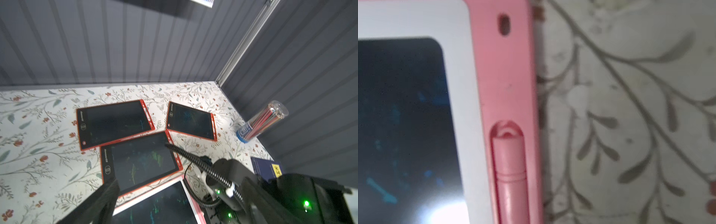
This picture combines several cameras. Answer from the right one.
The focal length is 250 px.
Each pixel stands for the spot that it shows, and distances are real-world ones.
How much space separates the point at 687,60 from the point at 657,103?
1.3 centimetres

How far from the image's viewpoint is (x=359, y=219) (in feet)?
0.297

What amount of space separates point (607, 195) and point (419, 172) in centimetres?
6.0

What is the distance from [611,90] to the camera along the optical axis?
7.2 centimetres

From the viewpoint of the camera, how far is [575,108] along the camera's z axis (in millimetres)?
74

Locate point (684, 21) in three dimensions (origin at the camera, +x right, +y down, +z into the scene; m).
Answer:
(0.039, -0.022, 0.066)

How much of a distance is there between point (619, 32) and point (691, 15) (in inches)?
0.74

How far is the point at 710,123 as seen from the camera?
0.068 metres

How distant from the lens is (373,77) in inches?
3.21

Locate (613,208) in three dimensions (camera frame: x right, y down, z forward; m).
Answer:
(0.025, 0.029, 0.077)

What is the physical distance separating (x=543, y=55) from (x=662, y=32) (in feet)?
0.106

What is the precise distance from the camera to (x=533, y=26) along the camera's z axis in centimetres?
7.3

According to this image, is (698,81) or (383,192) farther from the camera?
(383,192)

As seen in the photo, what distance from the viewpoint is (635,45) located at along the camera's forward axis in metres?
0.069

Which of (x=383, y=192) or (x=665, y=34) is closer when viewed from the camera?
(x=665, y=34)

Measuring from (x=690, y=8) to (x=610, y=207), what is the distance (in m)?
0.057

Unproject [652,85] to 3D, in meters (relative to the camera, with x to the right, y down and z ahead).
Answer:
(0.033, -0.007, 0.069)

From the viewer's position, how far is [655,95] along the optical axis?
7.0 cm

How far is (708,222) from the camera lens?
0.235 ft
